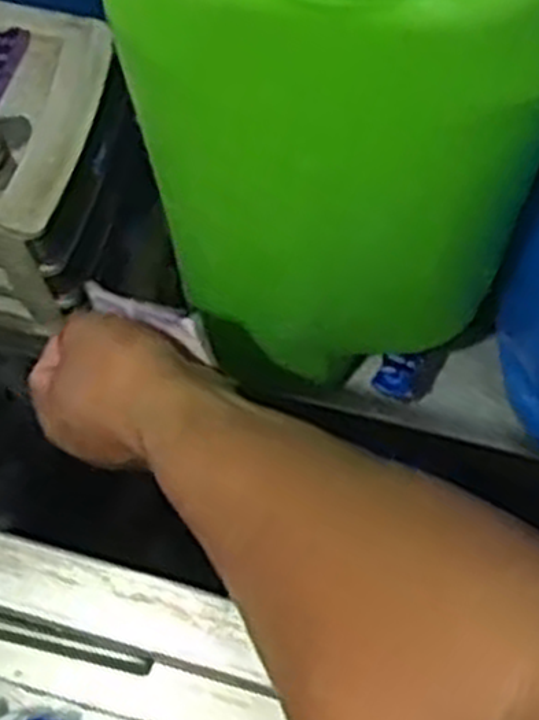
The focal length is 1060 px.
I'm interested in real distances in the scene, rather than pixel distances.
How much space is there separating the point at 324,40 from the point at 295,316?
0.224 m

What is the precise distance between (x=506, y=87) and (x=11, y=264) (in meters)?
0.355

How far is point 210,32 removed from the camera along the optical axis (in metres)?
0.329

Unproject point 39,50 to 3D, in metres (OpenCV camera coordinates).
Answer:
(-0.133, -0.180, 0.601)

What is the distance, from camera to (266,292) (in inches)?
20.13

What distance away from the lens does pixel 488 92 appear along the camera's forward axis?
33.9 centimetres

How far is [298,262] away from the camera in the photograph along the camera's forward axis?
471mm

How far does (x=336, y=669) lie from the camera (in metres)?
0.287

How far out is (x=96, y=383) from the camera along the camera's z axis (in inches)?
18.37

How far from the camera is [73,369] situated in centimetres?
48.1

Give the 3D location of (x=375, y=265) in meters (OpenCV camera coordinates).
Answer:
(0.046, -0.042, 0.457)

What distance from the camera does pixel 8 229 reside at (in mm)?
557

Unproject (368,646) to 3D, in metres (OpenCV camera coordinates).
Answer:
(0.026, 0.076, 0.285)

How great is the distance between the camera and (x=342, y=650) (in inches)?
11.34

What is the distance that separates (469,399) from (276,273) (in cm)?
23.9
